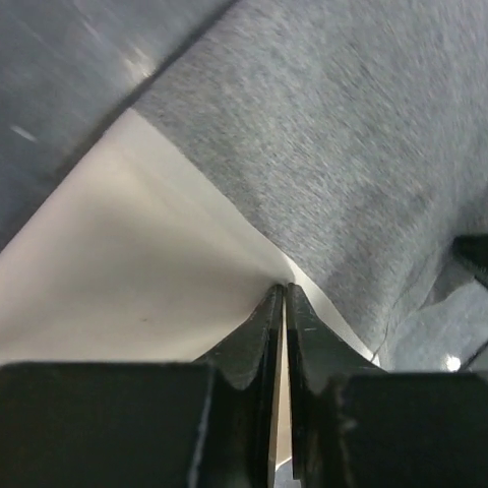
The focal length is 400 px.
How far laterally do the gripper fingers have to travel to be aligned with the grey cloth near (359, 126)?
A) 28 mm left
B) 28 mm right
B
